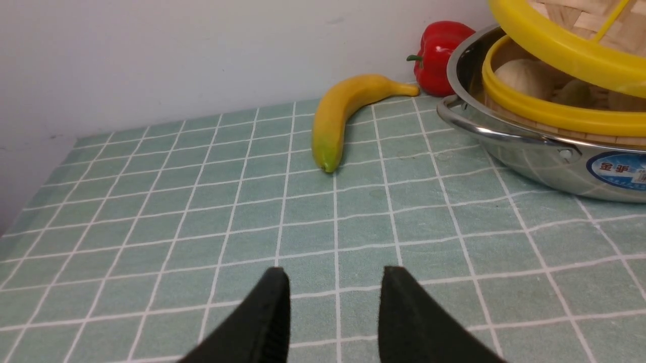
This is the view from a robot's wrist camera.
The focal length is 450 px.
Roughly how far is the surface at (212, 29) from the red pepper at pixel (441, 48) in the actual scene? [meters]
about 0.247 metres
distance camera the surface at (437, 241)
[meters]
about 0.337 metres
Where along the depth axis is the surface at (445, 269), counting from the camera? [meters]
about 0.316 metres
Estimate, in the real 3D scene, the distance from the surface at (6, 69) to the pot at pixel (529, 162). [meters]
about 0.546 metres
